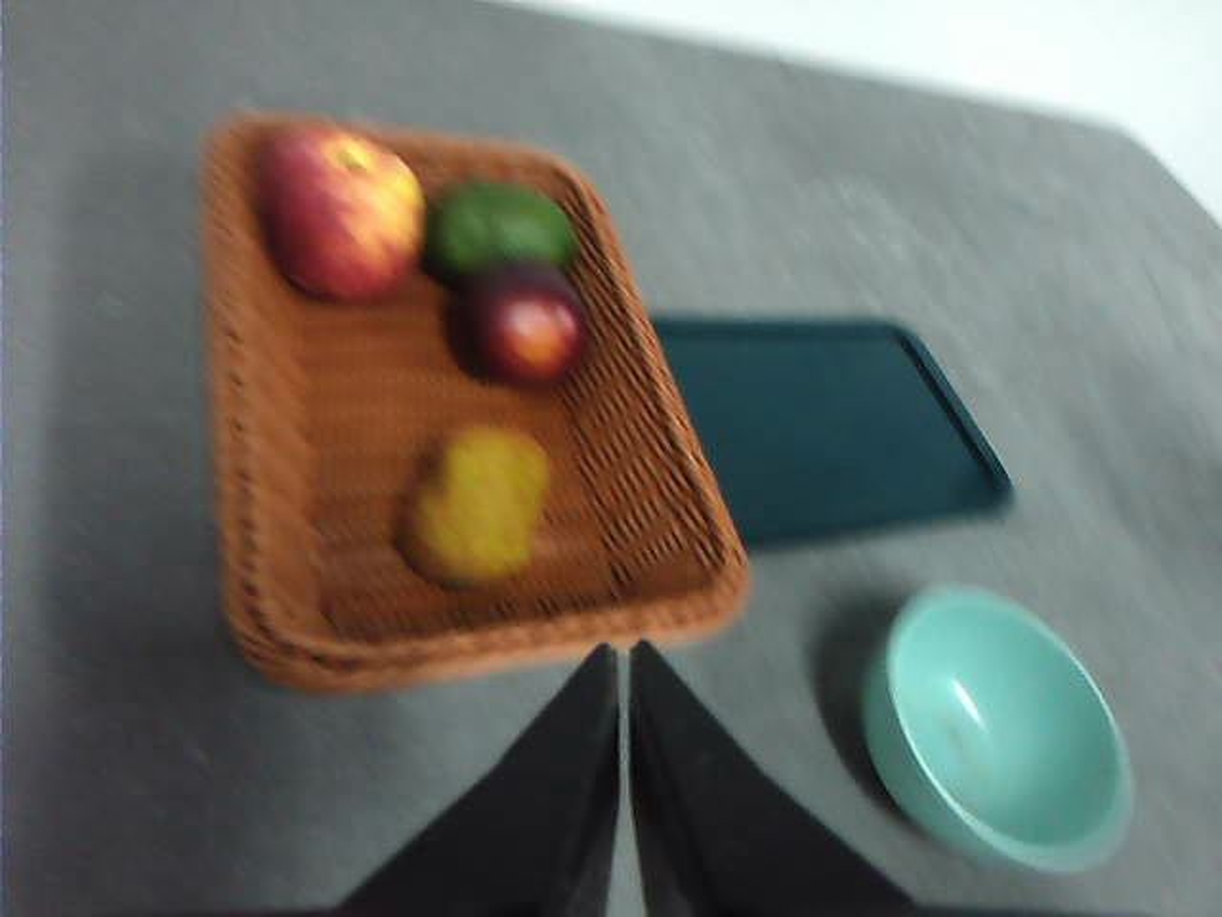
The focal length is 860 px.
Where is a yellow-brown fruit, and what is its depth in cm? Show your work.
Pixel: (472, 503)
Edges: (457, 582), (497, 429)
Apparent span = sqrt((497 - 457)**2 + (582 - 429)**2) = 158 px
True span ~ 6.4 cm
Depth = focal length * true span / apparent span = 860 * 6.4 / 158 = 34.8 cm
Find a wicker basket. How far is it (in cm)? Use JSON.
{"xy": [287, 575], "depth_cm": 30.9}
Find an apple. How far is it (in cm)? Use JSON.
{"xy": [342, 211], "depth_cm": 38.2}
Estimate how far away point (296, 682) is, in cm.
27.5
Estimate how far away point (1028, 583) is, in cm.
51.3
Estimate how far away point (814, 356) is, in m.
0.562
